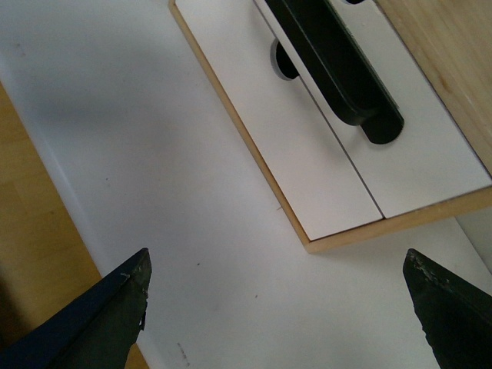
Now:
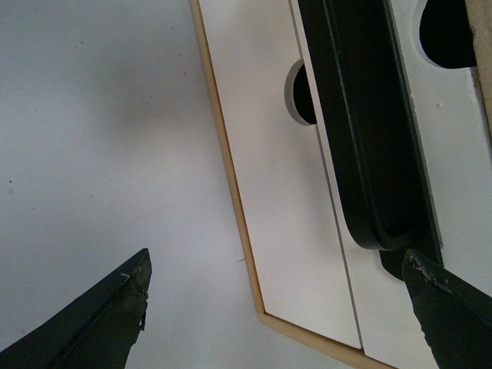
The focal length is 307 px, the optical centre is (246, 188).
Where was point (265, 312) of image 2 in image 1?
[310, 240]
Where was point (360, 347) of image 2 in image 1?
[382, 216]
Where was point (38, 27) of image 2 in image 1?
[95, 79]
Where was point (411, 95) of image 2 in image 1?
[347, 26]
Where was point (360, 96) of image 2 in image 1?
[316, 35]
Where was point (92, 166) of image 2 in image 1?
[153, 160]
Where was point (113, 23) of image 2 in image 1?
[139, 64]
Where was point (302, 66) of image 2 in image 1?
[278, 42]
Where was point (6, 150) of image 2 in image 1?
[97, 160]
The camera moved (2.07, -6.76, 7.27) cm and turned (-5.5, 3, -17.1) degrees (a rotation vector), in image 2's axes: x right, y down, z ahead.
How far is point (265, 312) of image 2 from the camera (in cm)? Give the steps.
In image 1: (310, 240)
Lens distortion: small
Corrected for the turn = (310, 240) rotated by (5.5, -3, 17.1) degrees = (280, 224)
Shift in y = 224 - 312 = -88 px
Pixels from centre = 224 - 188 = 36 px
Depth = (focal length × move down - pixels from centre × move ahead) / shift = (307 × (-6.76) - 36 × 7.27) / (-88) = (-2075.32 - 261.72) / (-88) = -2337.04 / (-88) = 26.6 cm
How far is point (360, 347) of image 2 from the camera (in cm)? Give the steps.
In image 1: (382, 216)
Lens distortion: small
Corrected for the turn = (382, 216) rotated by (5.5, -3, 17.1) degrees = (353, 222)
Shift in y = 222 - 347 = -125 px
Pixels from centre = 222 - 188 = 34 px
Depth = (focal length × move down - pixels from centre × move ahead) / shift = (307 × (-6.76) - 34 × 7.27) / (-125) = (-2075.32 - 247.18) / (-125) = -2322.5 / (-125) = 18.6 cm
